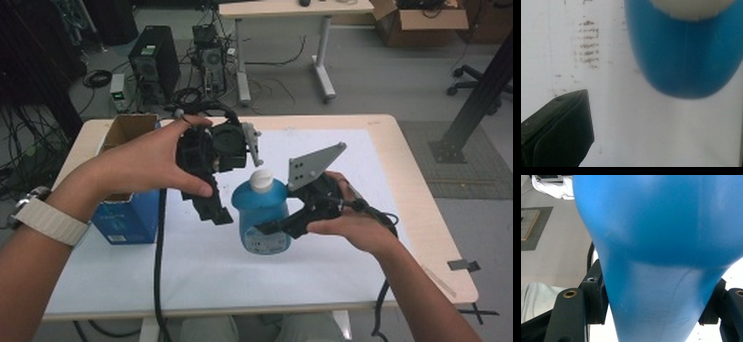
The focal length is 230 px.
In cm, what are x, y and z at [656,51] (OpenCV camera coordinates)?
(0.9, -1.1, 8.1)

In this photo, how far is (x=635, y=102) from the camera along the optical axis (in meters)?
0.361

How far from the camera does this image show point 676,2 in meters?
0.058

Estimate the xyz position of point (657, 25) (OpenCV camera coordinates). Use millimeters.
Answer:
(8, -18, 71)

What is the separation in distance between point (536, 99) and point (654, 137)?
0.198 m

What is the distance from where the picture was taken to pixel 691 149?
0.346m

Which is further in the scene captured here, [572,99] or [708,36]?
[572,99]

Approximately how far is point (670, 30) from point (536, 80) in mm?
364

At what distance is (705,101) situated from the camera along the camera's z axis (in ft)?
1.103

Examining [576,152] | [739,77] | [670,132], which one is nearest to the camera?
[576,152]

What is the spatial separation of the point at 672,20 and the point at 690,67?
2.0 centimetres

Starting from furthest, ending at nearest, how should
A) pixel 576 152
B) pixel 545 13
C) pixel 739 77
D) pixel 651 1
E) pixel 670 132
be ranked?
1. pixel 545 13
2. pixel 670 132
3. pixel 739 77
4. pixel 576 152
5. pixel 651 1

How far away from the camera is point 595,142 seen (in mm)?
382

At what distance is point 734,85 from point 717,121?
0.061 meters

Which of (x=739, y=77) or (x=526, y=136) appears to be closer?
(x=526, y=136)

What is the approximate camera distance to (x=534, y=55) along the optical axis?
394 millimetres

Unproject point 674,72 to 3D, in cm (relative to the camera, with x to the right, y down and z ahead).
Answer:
(1.6, -0.4, 8.4)

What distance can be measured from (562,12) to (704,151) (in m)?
0.304

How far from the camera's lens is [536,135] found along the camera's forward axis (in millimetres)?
70

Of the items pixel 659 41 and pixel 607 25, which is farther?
pixel 607 25

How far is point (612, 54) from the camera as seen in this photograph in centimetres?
36.4

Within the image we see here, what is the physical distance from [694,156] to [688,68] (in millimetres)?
302

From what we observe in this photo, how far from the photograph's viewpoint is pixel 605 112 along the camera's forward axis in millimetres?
374
